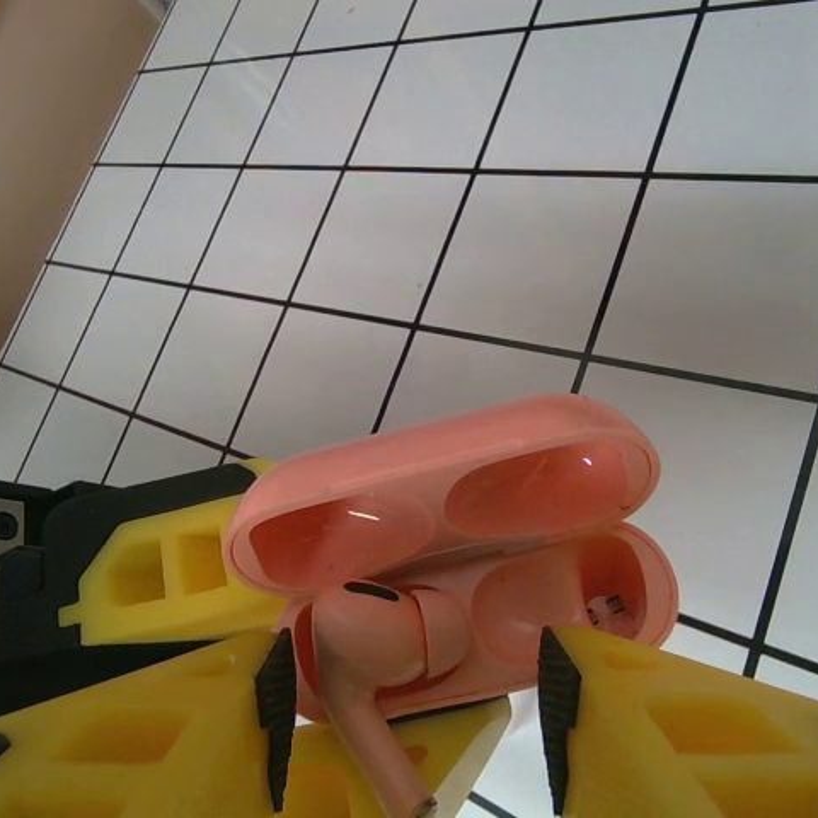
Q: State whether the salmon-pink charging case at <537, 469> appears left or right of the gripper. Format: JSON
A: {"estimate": "right"}
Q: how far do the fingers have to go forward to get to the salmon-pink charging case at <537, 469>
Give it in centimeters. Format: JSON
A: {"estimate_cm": 1.3}
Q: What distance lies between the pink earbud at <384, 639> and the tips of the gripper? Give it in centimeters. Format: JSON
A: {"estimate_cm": 0.5}
